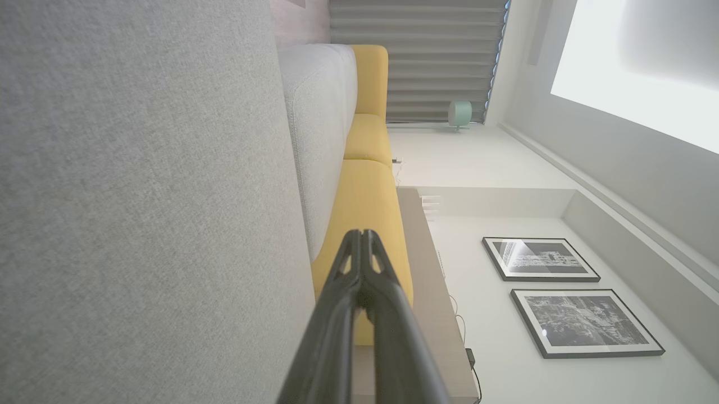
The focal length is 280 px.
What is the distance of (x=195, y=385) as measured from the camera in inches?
8.50

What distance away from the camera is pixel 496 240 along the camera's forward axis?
1826mm

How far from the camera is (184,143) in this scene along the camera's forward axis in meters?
0.194

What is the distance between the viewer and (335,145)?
39.63 inches

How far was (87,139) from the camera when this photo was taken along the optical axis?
0.130 metres

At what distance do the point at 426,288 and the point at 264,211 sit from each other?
1031 mm

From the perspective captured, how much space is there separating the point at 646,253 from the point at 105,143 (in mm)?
2189

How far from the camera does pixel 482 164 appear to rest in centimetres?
228.6

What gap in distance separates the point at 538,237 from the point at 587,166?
805 mm

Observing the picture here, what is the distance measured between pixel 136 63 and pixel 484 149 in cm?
279.8

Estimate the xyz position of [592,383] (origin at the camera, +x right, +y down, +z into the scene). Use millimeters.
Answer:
(977, 799, 1078)

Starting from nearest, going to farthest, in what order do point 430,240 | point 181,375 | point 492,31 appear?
point 181,375 < point 430,240 < point 492,31

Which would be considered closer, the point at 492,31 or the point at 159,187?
the point at 159,187

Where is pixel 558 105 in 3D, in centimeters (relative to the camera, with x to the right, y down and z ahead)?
(182.1, -79.9, 244.0)

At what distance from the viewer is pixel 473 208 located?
2018 mm

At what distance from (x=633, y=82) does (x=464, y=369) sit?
2.142 m

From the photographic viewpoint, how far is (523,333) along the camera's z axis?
50.14 inches

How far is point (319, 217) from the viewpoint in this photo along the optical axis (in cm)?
82.3

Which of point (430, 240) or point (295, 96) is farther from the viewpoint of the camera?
point (430, 240)

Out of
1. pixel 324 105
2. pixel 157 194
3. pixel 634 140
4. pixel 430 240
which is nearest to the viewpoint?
pixel 157 194

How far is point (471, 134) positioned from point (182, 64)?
3136 mm

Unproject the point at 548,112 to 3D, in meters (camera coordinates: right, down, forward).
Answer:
(1.816, -0.769, 2.572)

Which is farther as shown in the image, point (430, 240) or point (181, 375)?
point (430, 240)
